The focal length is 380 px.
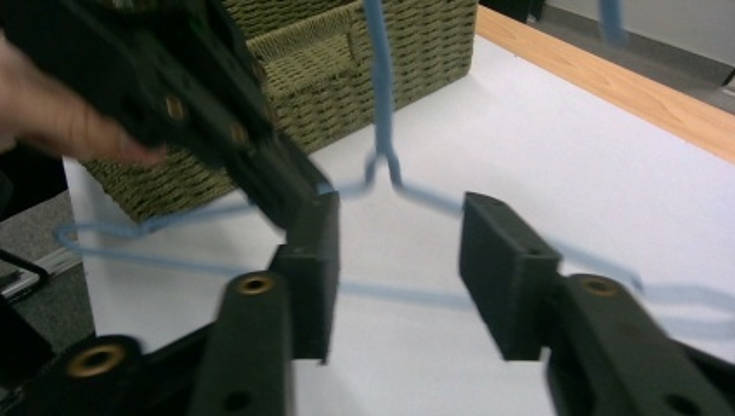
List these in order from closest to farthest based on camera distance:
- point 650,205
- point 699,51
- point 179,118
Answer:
1. point 179,118
2. point 650,205
3. point 699,51

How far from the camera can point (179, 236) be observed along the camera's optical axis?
1.060ft

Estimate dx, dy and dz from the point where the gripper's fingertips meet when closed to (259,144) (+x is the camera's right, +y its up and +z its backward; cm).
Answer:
(-5.4, 3.3, -4.4)

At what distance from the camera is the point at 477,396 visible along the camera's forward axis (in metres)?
0.231

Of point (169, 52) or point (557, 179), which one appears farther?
point (557, 179)

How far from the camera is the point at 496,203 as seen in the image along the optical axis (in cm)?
9.5

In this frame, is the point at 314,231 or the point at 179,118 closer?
the point at 314,231

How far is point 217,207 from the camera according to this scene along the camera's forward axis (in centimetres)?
34.0

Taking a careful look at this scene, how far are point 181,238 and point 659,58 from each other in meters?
1.818

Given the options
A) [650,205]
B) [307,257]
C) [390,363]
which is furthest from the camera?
[650,205]

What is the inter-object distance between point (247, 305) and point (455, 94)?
390 mm

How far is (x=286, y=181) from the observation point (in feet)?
0.495

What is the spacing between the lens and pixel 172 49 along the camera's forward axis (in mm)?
150

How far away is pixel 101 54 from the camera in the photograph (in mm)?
116

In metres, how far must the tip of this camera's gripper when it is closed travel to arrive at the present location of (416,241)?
0.193

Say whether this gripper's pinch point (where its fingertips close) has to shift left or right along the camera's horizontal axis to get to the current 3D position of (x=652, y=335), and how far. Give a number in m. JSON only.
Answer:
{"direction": "right", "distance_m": 0.035}

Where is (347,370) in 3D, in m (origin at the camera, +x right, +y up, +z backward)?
(-0.013, -0.107, -0.247)

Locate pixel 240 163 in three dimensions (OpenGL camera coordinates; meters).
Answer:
(-0.050, 0.017, -0.148)

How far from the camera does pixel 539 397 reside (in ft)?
0.744

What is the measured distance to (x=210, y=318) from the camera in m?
0.276

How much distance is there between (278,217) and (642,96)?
17.30 inches

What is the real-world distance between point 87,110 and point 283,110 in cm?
21.2

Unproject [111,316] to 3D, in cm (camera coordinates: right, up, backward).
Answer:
(-19.4, -8.3, -28.4)

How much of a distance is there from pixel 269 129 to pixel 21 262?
4.199 ft

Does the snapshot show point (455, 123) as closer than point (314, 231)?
No

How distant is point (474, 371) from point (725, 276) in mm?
190

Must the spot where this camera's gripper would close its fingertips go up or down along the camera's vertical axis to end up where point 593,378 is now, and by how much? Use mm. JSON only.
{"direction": "down", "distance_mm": 19}
